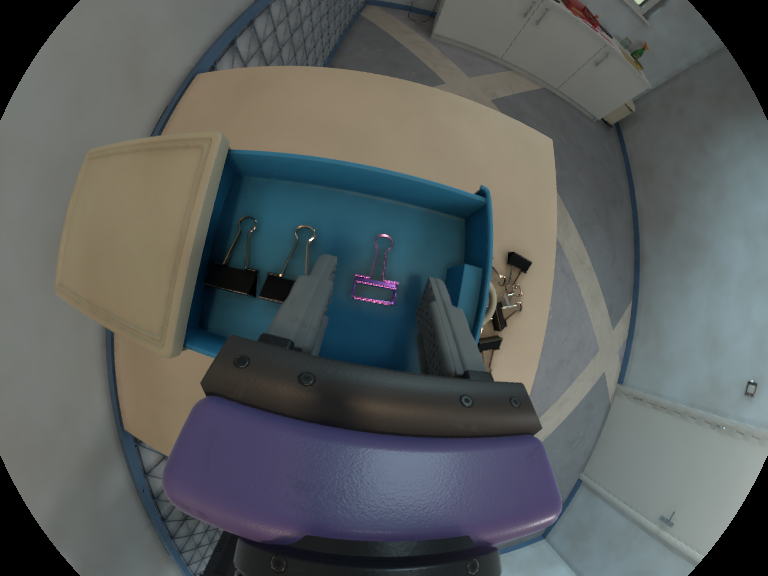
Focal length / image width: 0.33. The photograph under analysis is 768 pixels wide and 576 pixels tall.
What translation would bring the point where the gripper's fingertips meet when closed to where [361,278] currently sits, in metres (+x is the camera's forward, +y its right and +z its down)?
(0.029, -0.013, -0.006)

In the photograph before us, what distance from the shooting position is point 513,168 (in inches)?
14.72

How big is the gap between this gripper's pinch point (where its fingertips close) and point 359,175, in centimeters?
7.8

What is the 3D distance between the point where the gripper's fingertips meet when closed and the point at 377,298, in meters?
0.038

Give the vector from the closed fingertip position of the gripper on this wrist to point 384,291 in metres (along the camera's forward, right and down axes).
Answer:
(0.037, 0.004, 0.004)

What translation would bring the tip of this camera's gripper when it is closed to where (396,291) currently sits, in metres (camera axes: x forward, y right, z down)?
(0.029, 0.012, 0.004)

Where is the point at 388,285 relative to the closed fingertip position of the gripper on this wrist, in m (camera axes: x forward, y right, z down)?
(0.031, 0.007, -0.001)

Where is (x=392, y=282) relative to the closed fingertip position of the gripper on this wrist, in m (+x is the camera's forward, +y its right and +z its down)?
(0.030, 0.009, -0.003)

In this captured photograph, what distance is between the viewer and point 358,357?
0.616 ft

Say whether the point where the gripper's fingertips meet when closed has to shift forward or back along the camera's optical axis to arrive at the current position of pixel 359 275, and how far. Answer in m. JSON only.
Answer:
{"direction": "forward", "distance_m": 0.027}

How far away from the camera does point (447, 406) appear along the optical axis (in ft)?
0.197

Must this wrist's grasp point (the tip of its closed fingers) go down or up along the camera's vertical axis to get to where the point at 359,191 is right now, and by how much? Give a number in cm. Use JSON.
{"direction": "up", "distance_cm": 7.5}

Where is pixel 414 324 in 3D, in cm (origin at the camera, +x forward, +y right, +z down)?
(19.3, 2.4, 2.8)

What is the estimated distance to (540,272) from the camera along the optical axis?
376 millimetres

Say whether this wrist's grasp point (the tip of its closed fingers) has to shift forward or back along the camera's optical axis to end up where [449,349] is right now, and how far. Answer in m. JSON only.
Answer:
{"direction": "back", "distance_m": 0.057}

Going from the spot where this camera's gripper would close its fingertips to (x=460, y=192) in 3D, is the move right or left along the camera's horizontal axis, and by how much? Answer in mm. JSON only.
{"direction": "right", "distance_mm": 55}

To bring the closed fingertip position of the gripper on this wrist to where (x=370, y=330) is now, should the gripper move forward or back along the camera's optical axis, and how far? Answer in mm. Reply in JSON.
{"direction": "forward", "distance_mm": 36}

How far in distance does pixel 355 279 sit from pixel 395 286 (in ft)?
0.097
